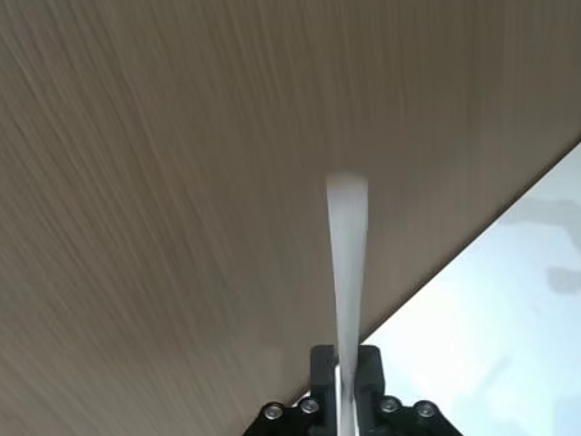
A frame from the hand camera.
Quick one: point (22, 173) nearer the lens than point (85, 322)?
A. Yes
B. No
A

How distant is point (85, 322) from point (186, 249)?
A. 3 inches
B. 4 inches
C. 7 inches
A

Based on this photo, what's the distance between point (514, 219) and point (184, 384)?
A. 16 inches
B. 28 inches
C. 9 inches
A

